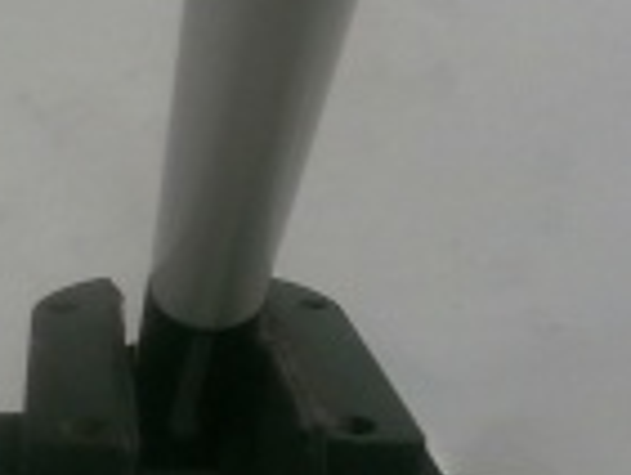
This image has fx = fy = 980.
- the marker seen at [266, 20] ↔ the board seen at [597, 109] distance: 0.076m
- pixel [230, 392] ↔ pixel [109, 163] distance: 0.059m
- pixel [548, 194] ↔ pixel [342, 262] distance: 0.026m
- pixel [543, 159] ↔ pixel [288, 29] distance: 0.070m
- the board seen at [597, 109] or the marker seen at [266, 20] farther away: The board
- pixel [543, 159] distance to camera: 0.130m
